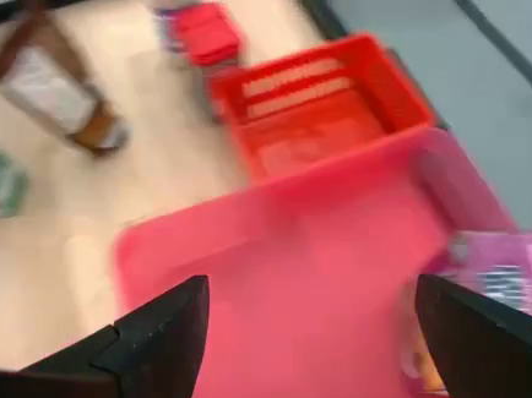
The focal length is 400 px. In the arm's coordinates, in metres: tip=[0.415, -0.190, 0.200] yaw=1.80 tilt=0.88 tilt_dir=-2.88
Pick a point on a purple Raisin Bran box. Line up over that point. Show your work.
Purple Raisin Bran box: at (492, 284)
Where the gripper would land: (300, 388)
Gap right in the picture: about 0.086 m
Gap up in the picture: about 0.027 m
Picture right, in the arm's axes = (cos(yaw), sin(yaw)) = (cos(1.80), sin(1.80)) = (-0.227, 0.974)
Picture up, in the arm's axes = (-sin(yaw), cos(yaw)) = (-0.974, -0.227)
Move = gap right * picture right + gap up * picture up = 0.086 * (-0.227, 0.974) + 0.027 * (-0.974, -0.227) = (-0.046, 0.078) m
Target = tip + move = (0.415, -0.190) + (-0.046, 0.078) = (0.369, -0.112) m
Distance to move = sqrt((-0.046)^2 + 0.078^2) = 0.091 m
Already lined up (within 0.02 m)? 0.091 >= 0.02, so no
